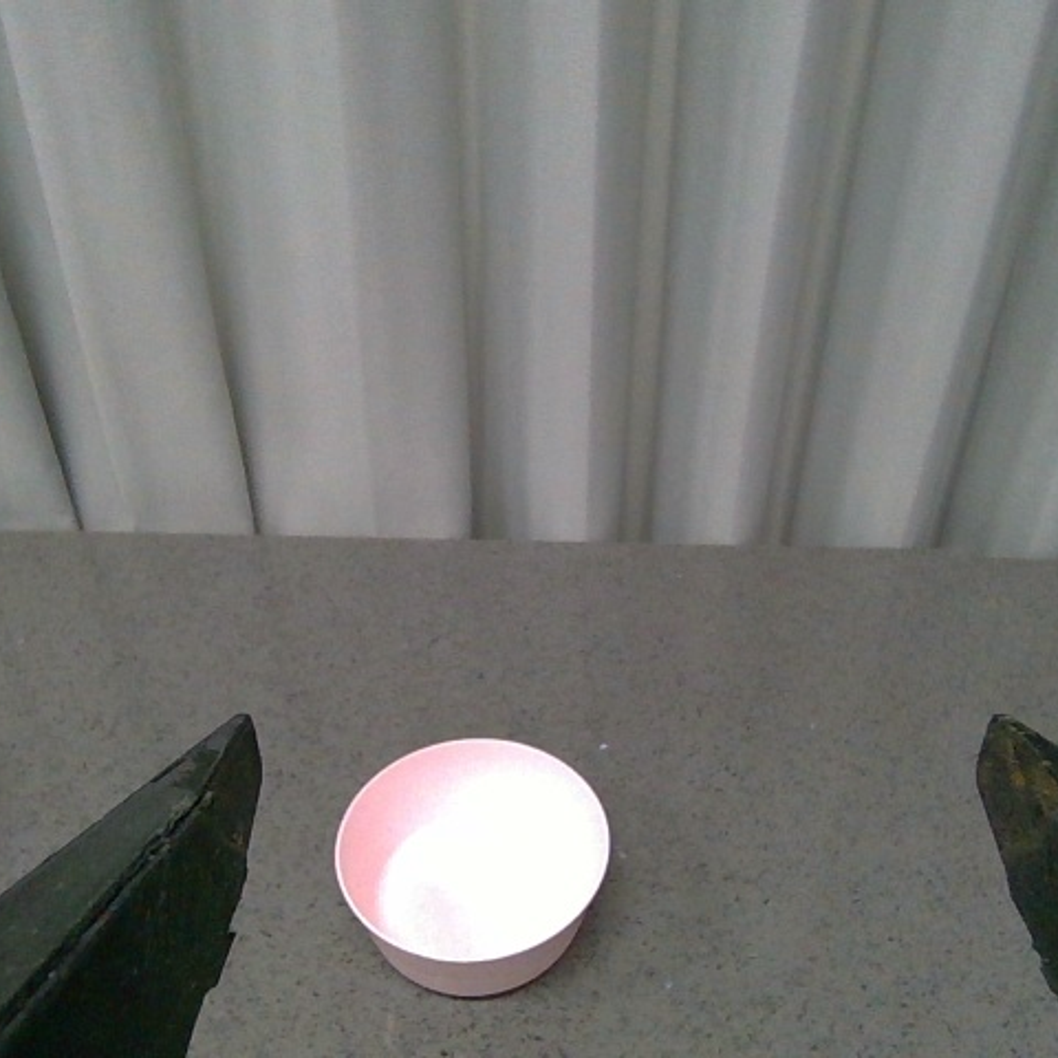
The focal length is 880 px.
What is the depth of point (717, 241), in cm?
61.2
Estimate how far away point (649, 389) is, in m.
0.692
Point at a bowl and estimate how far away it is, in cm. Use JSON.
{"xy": [472, 843], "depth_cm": 43.8}
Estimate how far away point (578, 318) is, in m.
0.616
